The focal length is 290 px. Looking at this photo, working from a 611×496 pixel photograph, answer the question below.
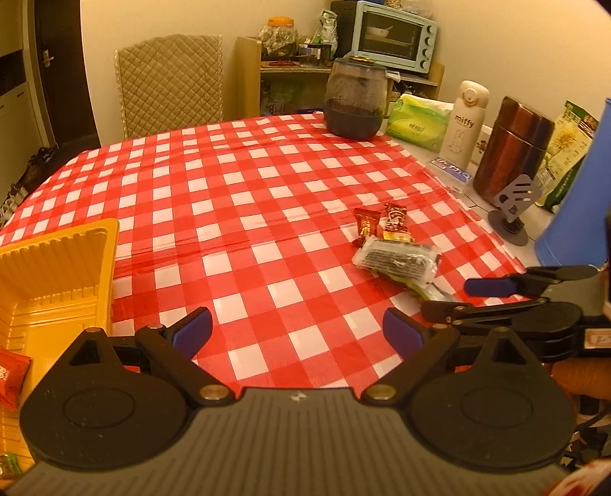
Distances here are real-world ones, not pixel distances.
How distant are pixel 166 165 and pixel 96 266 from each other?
0.24 metres

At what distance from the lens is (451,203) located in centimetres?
40.3

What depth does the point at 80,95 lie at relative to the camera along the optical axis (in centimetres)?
195.4

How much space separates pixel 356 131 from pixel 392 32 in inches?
35.90

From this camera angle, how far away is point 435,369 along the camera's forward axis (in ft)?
0.23

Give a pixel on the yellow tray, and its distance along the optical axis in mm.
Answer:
(57, 282), 228 mm

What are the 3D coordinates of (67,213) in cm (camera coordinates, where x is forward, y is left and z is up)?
(33.4, 35.7, 4.3)

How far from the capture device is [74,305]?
0.755 feet

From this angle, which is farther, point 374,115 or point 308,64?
point 308,64

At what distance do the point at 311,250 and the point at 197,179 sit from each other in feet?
0.70

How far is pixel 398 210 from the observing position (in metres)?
0.36

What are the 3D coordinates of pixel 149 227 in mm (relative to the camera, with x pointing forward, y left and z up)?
(325, 186, 17)

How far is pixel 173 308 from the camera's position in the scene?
24.8cm

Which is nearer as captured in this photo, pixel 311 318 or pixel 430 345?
pixel 430 345

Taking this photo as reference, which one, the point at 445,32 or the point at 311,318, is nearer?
the point at 311,318

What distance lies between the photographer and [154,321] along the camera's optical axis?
0.24 meters

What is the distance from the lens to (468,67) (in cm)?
91.9

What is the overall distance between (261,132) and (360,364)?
47.2 centimetres
